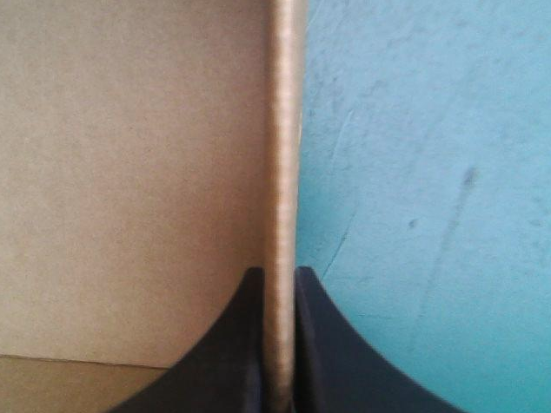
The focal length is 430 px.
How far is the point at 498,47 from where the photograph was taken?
8.35 inches

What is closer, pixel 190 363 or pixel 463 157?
pixel 190 363

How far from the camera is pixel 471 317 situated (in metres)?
0.24

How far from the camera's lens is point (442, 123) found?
0.726 ft

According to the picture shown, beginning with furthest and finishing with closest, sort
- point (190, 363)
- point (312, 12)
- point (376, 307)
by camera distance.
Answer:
1. point (376, 307)
2. point (312, 12)
3. point (190, 363)

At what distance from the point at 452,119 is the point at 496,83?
0.089 feet

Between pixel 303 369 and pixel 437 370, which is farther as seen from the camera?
pixel 437 370

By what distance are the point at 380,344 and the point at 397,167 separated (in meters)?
0.10

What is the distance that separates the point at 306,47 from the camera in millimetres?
212

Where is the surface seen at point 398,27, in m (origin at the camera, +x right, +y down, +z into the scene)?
(0.061, -0.089, 0.210)

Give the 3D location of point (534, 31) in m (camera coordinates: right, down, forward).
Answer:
(0.127, -0.086, 0.210)

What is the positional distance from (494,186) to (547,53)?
0.230ft

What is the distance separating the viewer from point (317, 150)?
22.4 cm

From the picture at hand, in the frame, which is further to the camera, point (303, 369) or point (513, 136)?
point (513, 136)

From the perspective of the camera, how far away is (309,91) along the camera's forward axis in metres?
0.22

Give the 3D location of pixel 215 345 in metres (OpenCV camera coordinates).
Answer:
(-0.011, 0.026, 0.081)

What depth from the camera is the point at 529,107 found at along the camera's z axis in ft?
0.72

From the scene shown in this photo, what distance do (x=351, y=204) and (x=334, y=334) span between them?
15.0 centimetres

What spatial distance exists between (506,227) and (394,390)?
19.8 cm

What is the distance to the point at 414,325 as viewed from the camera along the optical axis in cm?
24.5

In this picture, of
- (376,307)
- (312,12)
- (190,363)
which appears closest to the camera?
(190,363)

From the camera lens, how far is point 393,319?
0.24 metres

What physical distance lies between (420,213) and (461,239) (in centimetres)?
2.7
